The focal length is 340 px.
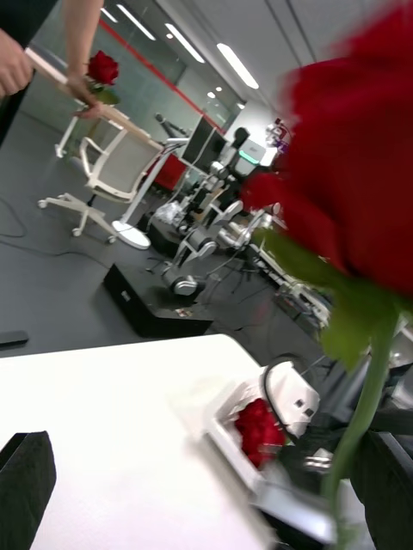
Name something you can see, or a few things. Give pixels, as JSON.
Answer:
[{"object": "stem", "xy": [370, 405]}]

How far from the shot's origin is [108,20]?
4.92m

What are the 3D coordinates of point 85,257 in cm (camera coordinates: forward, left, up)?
(270.9, 95.6, 14.3)

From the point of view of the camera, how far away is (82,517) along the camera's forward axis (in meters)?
0.36

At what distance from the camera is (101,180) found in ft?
9.64

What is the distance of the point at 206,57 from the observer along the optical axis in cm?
556.2

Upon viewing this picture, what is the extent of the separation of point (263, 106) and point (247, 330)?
14.236 ft

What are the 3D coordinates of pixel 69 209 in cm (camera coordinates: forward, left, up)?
(335.1, 134.8, 65.8)

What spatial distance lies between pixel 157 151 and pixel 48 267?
4.937 feet

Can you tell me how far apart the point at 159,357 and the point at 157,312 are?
5.072ft

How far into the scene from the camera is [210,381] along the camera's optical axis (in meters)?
0.74

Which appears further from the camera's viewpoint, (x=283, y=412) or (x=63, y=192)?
(x=63, y=192)

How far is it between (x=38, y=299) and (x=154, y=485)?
1.73 meters

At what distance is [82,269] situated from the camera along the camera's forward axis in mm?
2512

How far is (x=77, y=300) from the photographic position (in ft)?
7.04

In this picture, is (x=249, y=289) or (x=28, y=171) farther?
(x=249, y=289)

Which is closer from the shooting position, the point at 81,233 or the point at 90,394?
the point at 90,394

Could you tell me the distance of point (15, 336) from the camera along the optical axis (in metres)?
1.55
